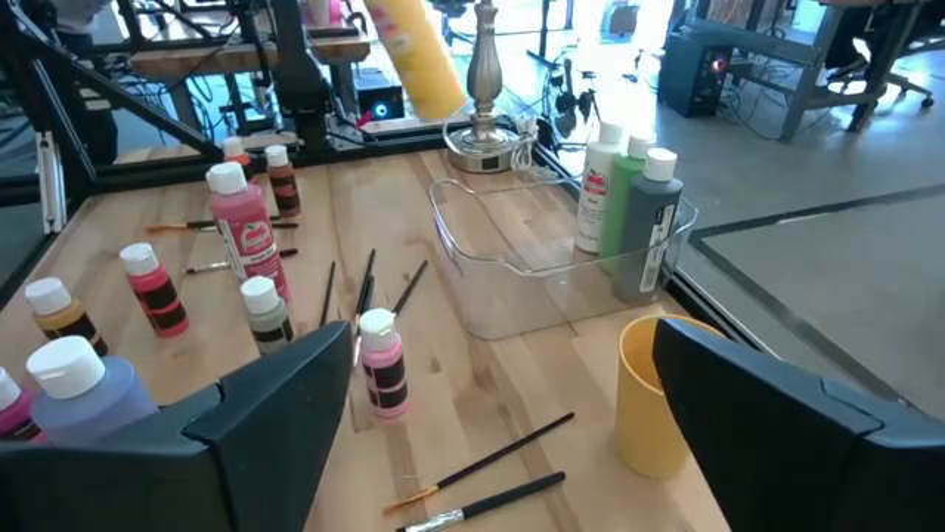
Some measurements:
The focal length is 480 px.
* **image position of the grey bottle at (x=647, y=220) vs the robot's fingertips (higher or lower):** higher
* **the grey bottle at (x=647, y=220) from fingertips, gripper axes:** right 16.0 centimeters, down 6.9 centimeters, forward 35.4 centimeters
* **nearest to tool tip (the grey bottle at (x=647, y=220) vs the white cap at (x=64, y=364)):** the white cap
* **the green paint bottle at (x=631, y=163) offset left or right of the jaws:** right 15.3 centimeters
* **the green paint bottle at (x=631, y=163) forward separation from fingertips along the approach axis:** 39.8 centimeters
